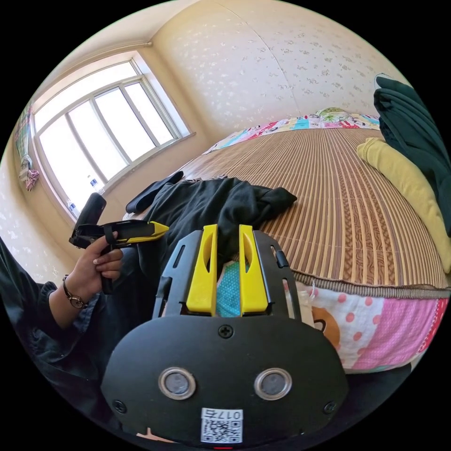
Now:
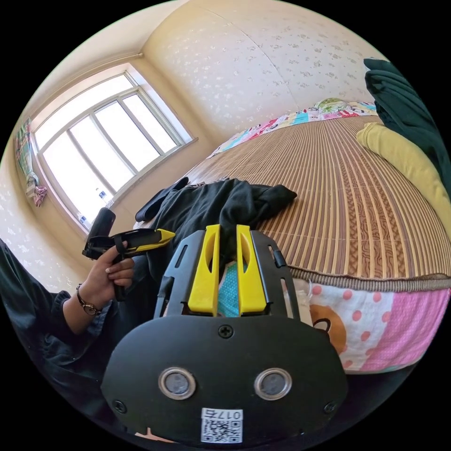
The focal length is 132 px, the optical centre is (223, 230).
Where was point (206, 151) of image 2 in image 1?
[202, 147]
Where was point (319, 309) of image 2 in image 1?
[315, 311]
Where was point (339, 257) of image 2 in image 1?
[335, 263]
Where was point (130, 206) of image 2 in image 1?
[121, 196]
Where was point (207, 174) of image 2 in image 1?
[204, 170]
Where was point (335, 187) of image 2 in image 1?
[333, 196]
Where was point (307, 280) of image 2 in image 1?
[305, 282]
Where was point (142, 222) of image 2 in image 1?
[133, 214]
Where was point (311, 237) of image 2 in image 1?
[309, 243]
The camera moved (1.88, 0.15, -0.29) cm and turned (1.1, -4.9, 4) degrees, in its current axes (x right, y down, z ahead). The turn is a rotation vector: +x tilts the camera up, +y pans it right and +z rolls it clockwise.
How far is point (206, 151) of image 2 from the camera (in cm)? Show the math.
In image 1: (202, 147)
Lens distortion: too large to triangulate
Depth by eye ≈ 207.5 cm
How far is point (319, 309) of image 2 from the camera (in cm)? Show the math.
In image 1: (315, 311)
Lens distortion: too large to triangulate
Depth by eye ≈ 10.5 cm
